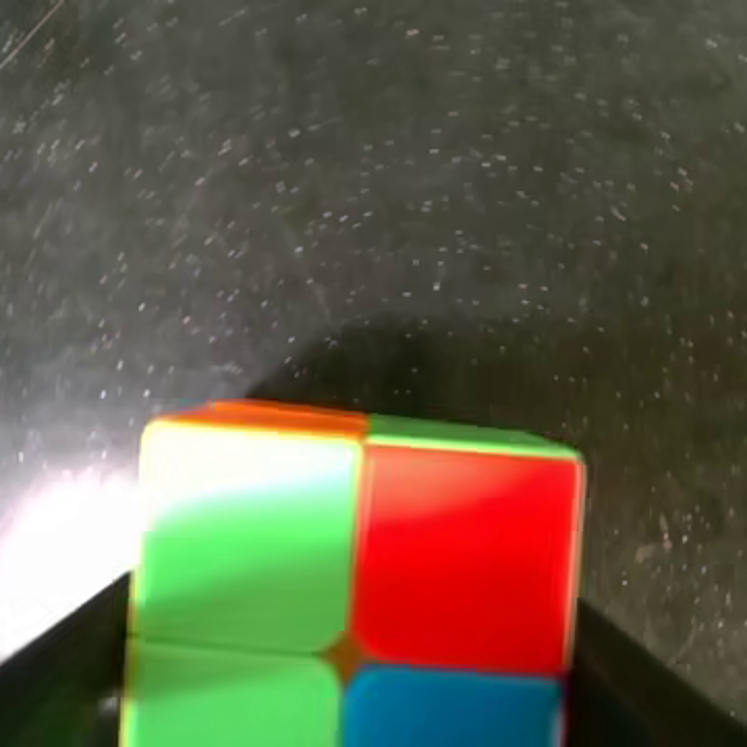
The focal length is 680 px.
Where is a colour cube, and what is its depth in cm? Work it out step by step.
Pixel: (351, 613)
Opposite edges: (140, 570), (573, 599)
Size in pixels = sqrt((573 - 140)^2 + (599 - 570)^2) = 434 px
Physical size: about 4.9 cm
Distance from the camera = focal length * physical size / size in pixels = 680 * 4.9 / 434 = 7.7 cm
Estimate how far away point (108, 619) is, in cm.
8.3
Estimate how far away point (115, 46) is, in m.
0.13
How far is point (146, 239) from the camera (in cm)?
12.7
